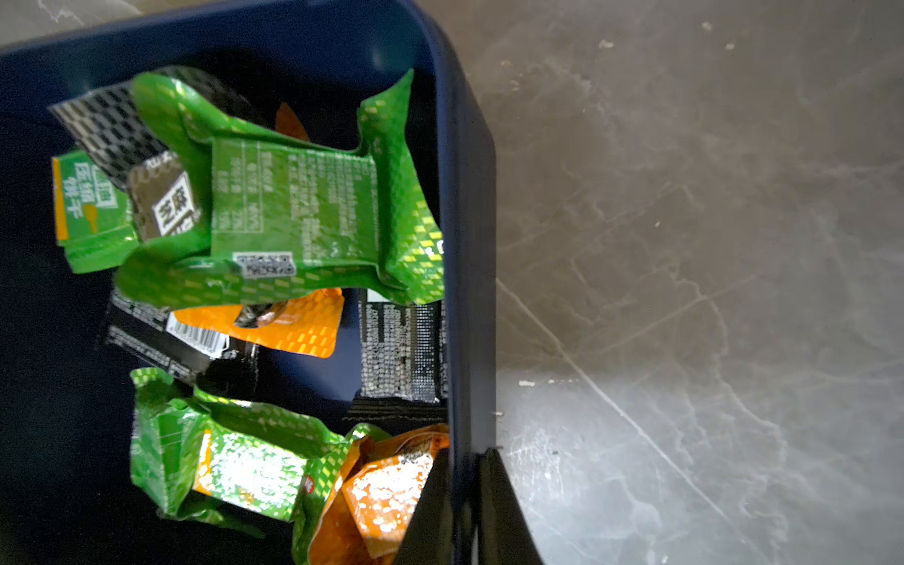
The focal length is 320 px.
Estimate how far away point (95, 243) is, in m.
0.115
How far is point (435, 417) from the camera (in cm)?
11.8
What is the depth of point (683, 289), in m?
0.109
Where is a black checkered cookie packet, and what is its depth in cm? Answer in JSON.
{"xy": [99, 116], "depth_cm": 9.9}
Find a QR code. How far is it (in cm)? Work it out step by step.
Position in the image: (268, 263)
Edge pixels: (239, 265), (295, 265)
Size in pixels = 295 − 239 = 56 px
Real size ≈ 1.6 cm
Depth = focal length × real size / size in pixels = 320 × 1.6 / 56 = 9.1 cm
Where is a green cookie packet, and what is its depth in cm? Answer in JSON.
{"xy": [218, 450], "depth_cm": 13.0}
